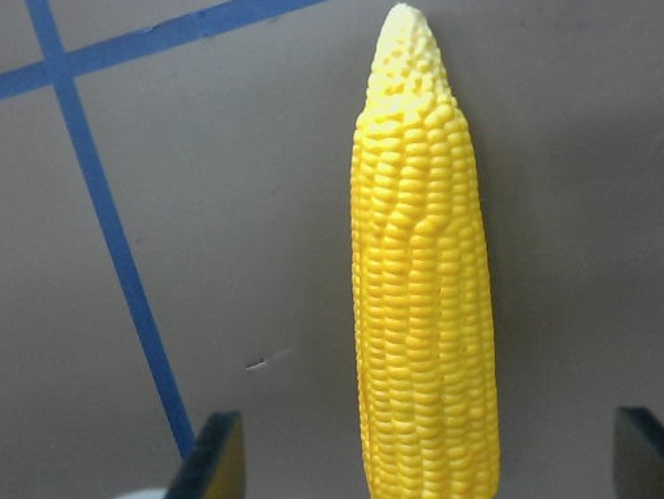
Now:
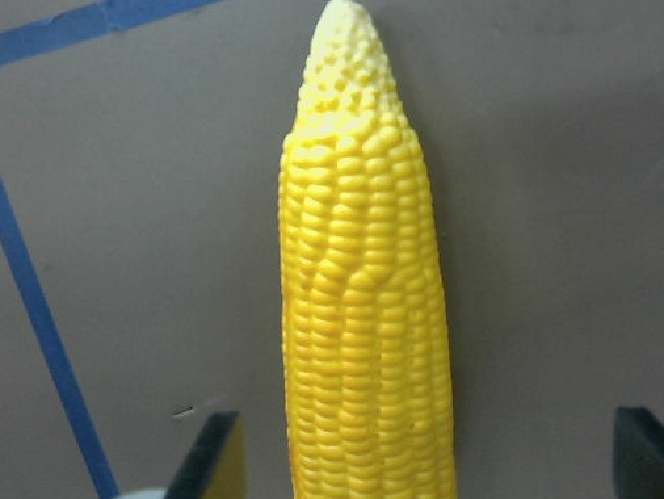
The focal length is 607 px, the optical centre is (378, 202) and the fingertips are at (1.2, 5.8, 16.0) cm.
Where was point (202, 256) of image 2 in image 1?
[276, 226]
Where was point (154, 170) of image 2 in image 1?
[235, 153]
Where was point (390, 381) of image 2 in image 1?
[448, 310]
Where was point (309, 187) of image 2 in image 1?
[381, 154]
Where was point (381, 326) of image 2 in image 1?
[440, 265]
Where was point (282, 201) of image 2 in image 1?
[356, 169]
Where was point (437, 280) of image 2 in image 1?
[482, 233]
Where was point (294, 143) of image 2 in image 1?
[367, 120]
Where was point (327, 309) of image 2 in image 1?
[396, 252]
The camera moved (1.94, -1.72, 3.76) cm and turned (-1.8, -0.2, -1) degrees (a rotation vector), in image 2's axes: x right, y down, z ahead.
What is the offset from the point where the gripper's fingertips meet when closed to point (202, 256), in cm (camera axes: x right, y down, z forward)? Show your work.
Match in image 1: (276, 226)
Lens distortion: small
Without the rotation = (276, 226) rotated by (1.8, 0.2, 1) degrees = (278, 205)
Shift in x = 278 - 202 = 76 px
Pixels from centre = 278 - 378 = -100 px
Depth = (focal length · move right - pixels from centre · move ahead) / shift = (607 · 1.94 - (-100) · 3.76) / 76 = (1177.58 - (-376)) / 76 = 1553.58 / 76 = 20.4 cm
Right of the camera = (x - centre x) · depth / focal length = (202 - 378) · 20.4 / 607 = -5.9 cm
Down from the camera = (y - centre y) · depth / focal length = (256 - 202) · 20.4 / 607 = 1.8 cm
From the fingertips = (right, down, depth) - fingertips = (-5.9, 1.8, 20.4) - (1.2, 5.8, 16.0) = (-7.1, -4.0, 4.4) cm
Between the fingers? no
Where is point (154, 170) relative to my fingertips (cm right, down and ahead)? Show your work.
Match in image 1: (235, 153)
Lens distortion: small
Without the rotation = (235, 153) rotated by (1.8, 0.2, 1) degrees = (238, 131)
Shift in x = 238 - 154 = 84 px
Pixels from centre = 238 - 378 = -140 px
Depth = (focal length · move right - pixels from centre · move ahead) / shift = (607 · 1.94 - (-140) · 3.76) / 84 = (1177.58 - (-526.4)) / 84 = 1703.98 / 84 = 20.3 cm
Right of the camera = (x - centre x) · depth / focal length = (154 - 378) · 20.3 / 607 = -7.5 cm
Down from the camera = (y - centre y) · depth / focal length = (170 - 202) · 20.3 / 607 = -1.1 cm
From the fingertips = (right, down, depth) - fingertips = (-7.5, -1.1, 20.3) - (1.2, 5.8, 16.0) = (-8.7, -6.9, 4.3) cm
Between the fingers? no
